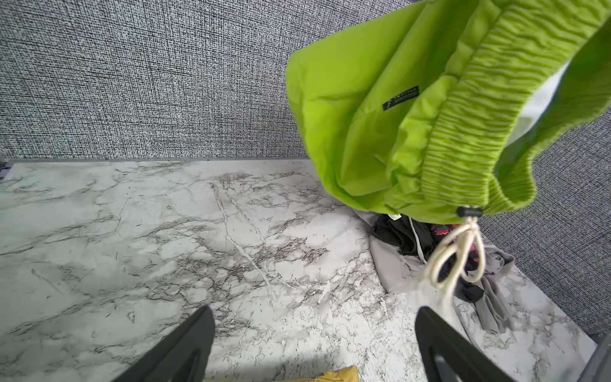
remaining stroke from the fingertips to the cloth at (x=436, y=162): 6.9 centimetres.
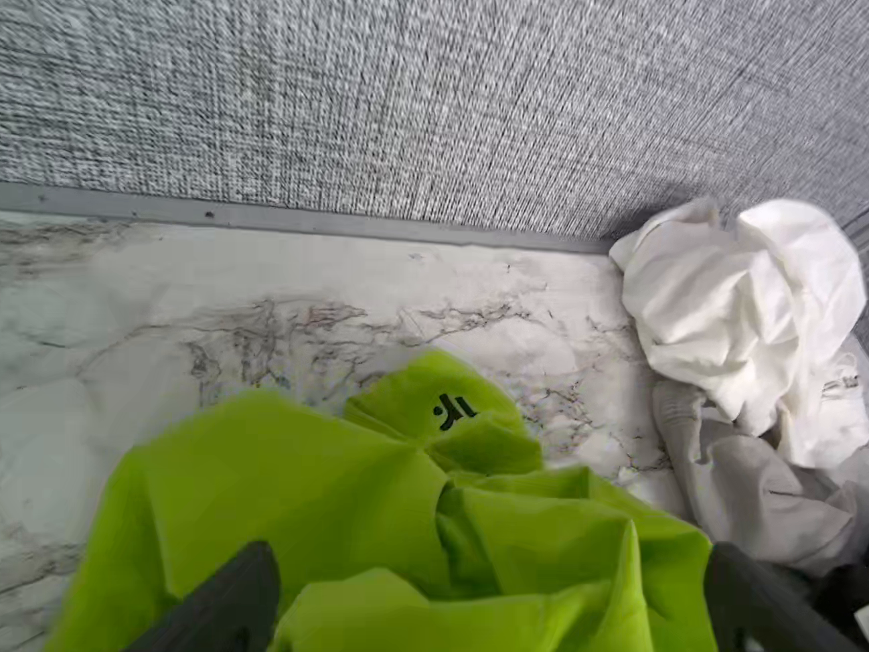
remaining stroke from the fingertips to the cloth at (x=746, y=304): 24.1 centimetres.
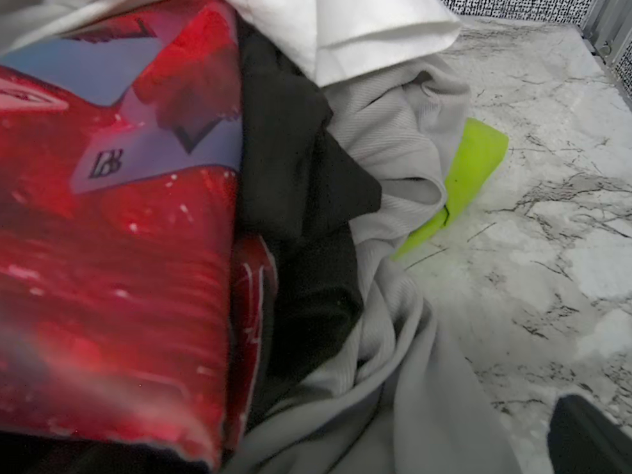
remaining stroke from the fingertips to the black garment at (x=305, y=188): 4.0 centimetres.
